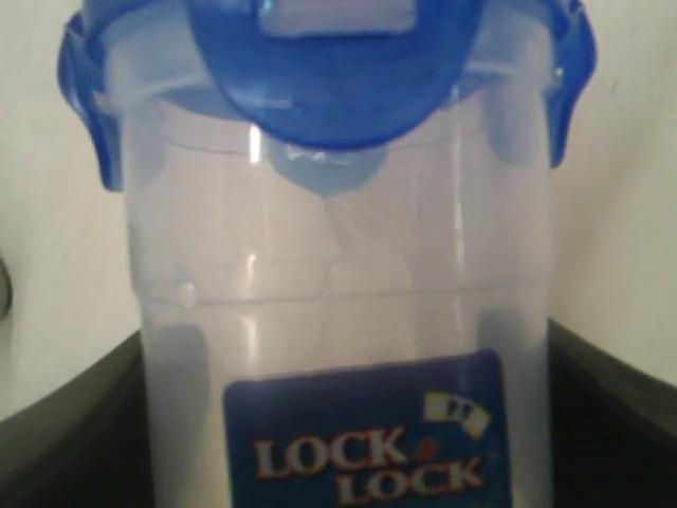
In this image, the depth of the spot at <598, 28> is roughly 17.0 centimetres.
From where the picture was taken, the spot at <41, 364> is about 28.6 centimetres away.
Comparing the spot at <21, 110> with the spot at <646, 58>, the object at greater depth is the spot at <21, 110>.
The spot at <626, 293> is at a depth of 18.6 centimetres.
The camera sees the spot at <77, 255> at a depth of 25.7 centimetres.
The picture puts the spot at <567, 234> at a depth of 18.8 centimetres.
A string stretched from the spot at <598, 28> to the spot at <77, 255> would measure 24.2 centimetres.
